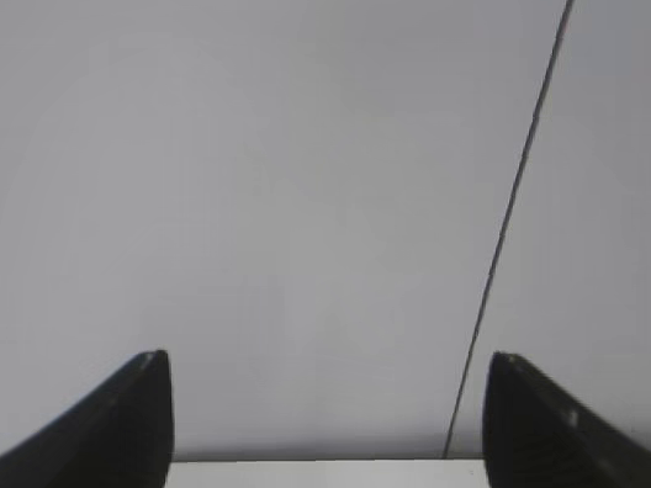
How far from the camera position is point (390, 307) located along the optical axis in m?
0.349

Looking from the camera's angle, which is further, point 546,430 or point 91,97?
point 91,97

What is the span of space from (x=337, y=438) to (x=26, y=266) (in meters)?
0.219

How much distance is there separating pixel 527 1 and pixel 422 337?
0.191 metres

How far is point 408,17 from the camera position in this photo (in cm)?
26.2

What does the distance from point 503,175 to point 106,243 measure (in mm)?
207

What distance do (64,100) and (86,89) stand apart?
12mm

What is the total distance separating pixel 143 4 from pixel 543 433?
0.232 meters

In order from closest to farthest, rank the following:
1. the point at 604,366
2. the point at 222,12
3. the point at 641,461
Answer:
1. the point at 641,461
2. the point at 222,12
3. the point at 604,366

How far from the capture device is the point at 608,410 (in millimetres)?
412

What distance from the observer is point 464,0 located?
10.24 inches

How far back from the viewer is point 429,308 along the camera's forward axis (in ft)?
1.153

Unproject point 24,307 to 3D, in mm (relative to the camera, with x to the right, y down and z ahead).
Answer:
(-165, 35, 333)

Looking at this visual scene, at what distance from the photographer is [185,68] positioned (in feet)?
0.879

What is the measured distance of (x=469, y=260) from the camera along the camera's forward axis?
1.096 feet

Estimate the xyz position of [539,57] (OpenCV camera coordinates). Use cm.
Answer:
(9.6, -8.4, 27.5)

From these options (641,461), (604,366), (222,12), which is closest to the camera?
(641,461)

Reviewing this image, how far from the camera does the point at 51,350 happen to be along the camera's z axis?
350mm

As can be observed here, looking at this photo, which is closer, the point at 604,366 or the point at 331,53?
the point at 331,53

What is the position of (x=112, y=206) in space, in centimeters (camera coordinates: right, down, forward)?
(-10.7, -1.9, 30.3)

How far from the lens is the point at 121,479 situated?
0.309 ft

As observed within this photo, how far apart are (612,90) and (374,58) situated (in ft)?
0.366

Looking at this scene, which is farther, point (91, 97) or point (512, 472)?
point (91, 97)
